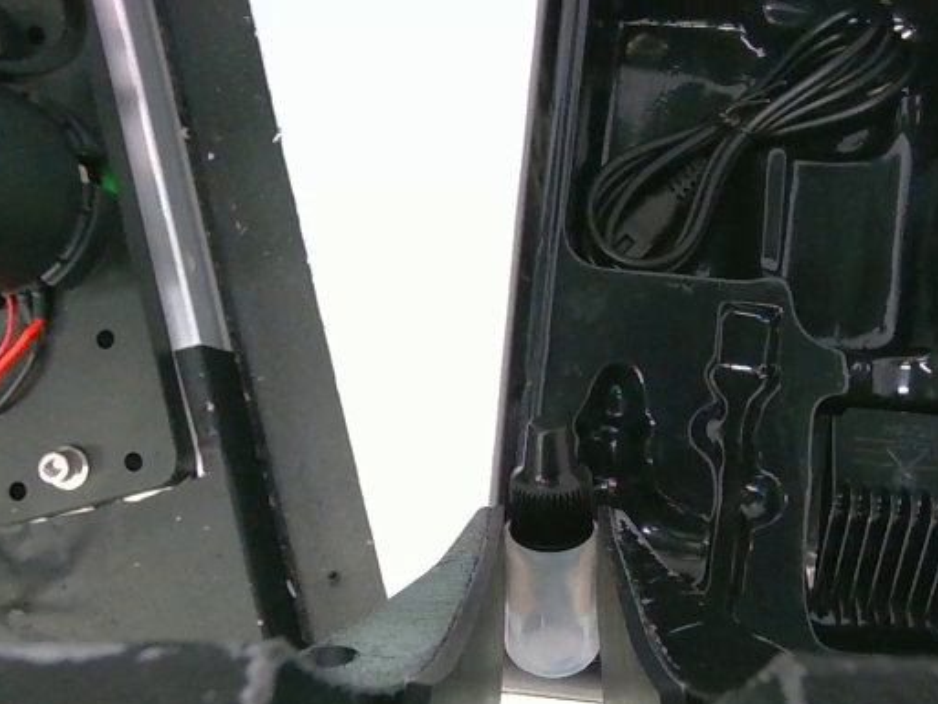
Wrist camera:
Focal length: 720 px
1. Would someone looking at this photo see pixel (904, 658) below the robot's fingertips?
yep
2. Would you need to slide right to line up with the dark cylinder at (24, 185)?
nope
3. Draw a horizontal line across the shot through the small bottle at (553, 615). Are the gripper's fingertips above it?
yep
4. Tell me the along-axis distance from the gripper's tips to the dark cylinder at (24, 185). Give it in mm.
around 99 mm
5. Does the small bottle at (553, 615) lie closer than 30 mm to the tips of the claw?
yep
